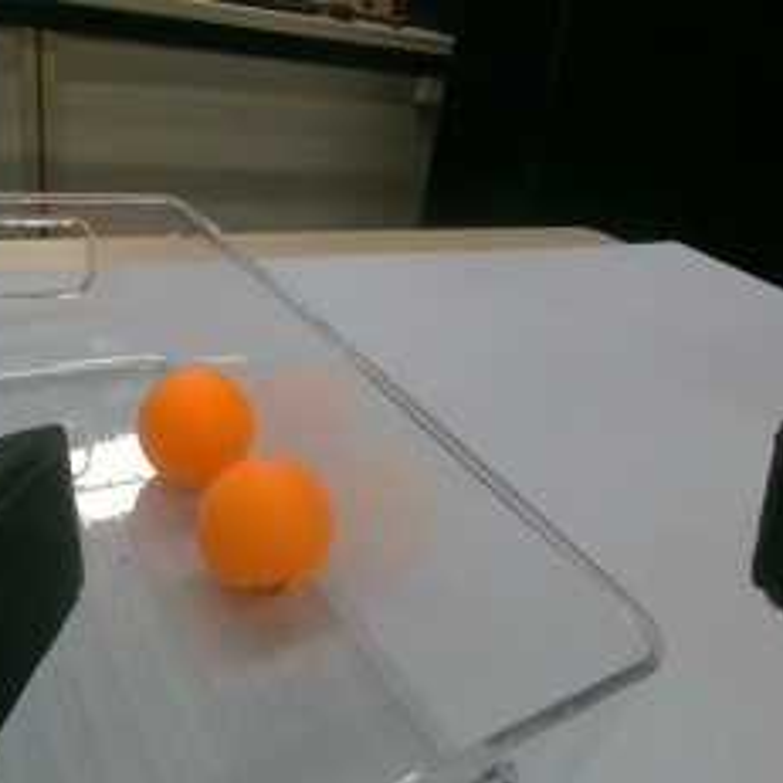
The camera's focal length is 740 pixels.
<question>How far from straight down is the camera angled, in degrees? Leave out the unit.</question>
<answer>61</answer>
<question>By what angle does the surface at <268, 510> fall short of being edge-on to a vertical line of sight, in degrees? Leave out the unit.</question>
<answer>56</answer>
